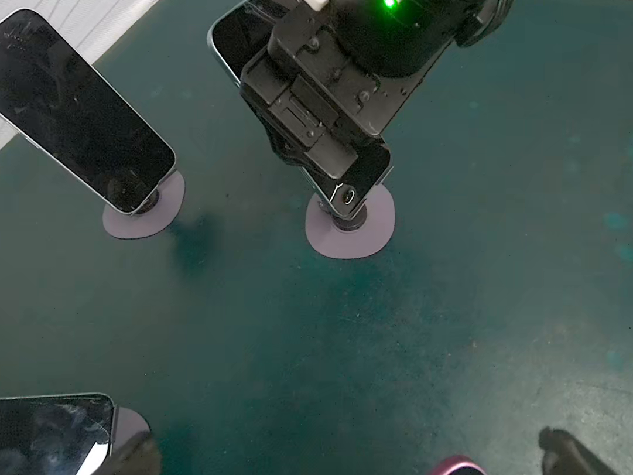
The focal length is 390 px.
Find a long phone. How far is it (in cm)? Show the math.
Pixel: (22, 68)
Opposite edges: (35, 145), (100, 74)
Size in the image = sqrt((100 - 35)^2 + (145 - 74)^2) = 96 px
Physical size: about 7.0 cm
Depth = focal length * physical size / size in the image = 390 * 7.0 / 96 = 28.4 cm
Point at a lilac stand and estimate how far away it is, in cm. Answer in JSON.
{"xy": [143, 224], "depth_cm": 38.7}
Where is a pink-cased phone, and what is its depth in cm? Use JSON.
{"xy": [455, 463], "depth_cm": 14.6}
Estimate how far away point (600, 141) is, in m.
0.372
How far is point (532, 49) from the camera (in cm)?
44.4
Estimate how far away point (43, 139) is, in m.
0.291
